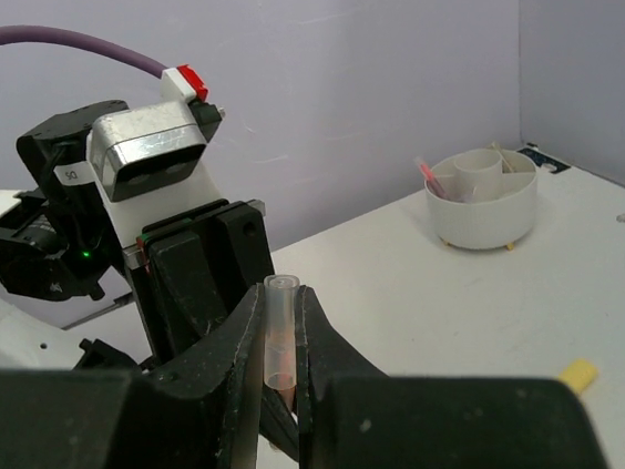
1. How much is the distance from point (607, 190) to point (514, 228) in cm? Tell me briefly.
The distance separating point (607, 190) and point (514, 228) is roughly 19.7cm.
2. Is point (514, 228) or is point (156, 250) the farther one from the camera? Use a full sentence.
Between point (156, 250) and point (514, 228), the one that lies farther from the camera is point (514, 228).
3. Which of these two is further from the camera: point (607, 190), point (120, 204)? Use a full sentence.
Comparing how far point (607, 190) and point (120, 204) are from the camera, the farther is point (607, 190).
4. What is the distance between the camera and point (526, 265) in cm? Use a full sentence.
The distance from the camera to point (526, 265) comes out to 58.5cm.
